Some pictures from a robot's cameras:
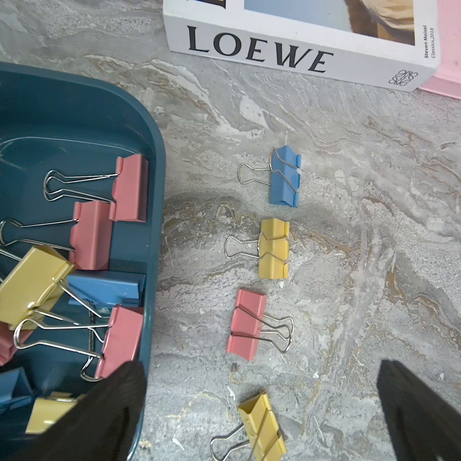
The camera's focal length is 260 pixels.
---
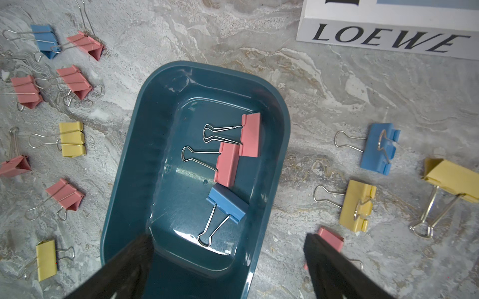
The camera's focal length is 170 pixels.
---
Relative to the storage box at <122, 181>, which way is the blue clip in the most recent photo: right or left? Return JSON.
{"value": "right"}

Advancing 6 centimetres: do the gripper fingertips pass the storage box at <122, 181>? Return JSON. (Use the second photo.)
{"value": false}

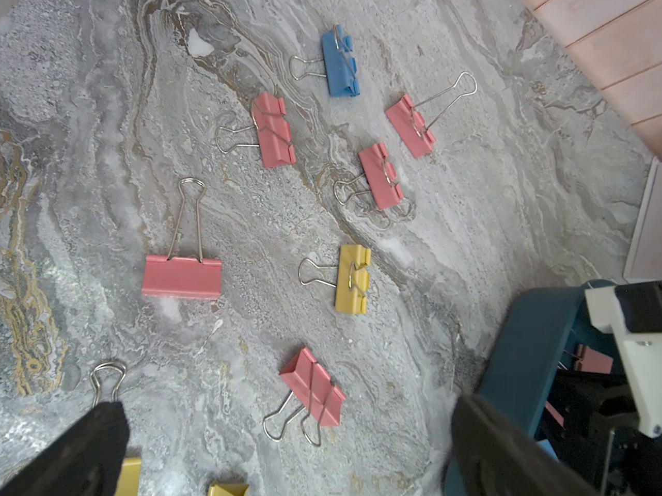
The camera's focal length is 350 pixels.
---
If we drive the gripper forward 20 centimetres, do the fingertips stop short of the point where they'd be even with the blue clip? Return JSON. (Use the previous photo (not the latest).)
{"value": false}

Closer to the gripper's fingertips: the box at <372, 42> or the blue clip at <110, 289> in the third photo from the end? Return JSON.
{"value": "blue clip"}

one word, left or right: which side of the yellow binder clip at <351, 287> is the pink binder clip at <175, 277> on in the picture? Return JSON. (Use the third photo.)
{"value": "left"}

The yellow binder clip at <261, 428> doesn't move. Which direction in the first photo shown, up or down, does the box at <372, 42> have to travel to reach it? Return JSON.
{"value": "down"}

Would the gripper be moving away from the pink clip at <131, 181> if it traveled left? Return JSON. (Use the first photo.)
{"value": false}

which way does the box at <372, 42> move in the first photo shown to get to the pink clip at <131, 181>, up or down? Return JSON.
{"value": "down"}

